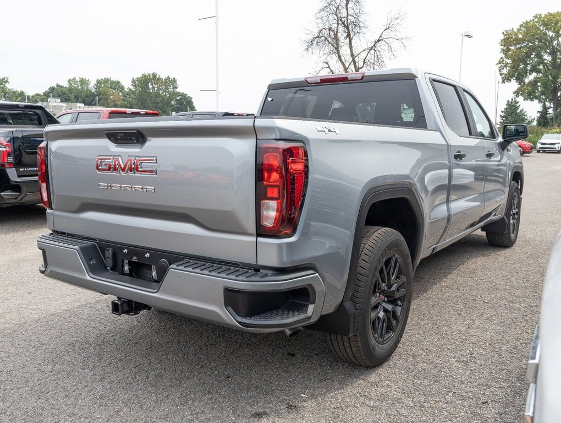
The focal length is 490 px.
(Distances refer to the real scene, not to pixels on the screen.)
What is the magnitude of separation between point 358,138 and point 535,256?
13.4 ft

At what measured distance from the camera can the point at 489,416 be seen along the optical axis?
2537 millimetres

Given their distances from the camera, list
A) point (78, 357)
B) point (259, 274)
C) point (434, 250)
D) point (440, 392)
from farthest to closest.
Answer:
1. point (434, 250)
2. point (78, 357)
3. point (440, 392)
4. point (259, 274)

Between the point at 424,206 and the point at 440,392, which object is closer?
the point at 440,392

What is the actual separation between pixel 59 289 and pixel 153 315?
1267mm

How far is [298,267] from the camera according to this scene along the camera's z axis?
2.35 m

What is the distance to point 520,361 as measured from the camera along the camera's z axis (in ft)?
10.2

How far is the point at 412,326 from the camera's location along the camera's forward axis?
3.68 m

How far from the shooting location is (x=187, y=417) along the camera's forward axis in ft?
8.38

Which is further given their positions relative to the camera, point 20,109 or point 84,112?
point 84,112

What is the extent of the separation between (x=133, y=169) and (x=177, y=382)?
127cm

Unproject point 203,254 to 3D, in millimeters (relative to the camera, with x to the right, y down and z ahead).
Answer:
(-387, 218, 2479)

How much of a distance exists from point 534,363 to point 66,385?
251 centimetres

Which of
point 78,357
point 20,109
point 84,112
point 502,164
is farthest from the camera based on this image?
point 84,112

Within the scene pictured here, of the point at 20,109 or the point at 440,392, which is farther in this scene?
the point at 20,109

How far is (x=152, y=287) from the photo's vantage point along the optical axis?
2.63 m

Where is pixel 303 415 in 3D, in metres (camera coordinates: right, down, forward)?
(0.12, 1.06, 2.57)

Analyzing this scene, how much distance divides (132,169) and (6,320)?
2.11 meters

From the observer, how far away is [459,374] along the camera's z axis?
296 cm

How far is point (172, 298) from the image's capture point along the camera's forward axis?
246cm

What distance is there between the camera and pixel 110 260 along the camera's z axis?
2934 millimetres

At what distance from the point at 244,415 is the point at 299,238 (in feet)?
3.33

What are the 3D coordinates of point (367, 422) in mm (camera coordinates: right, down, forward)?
(440, 1069, 2498)
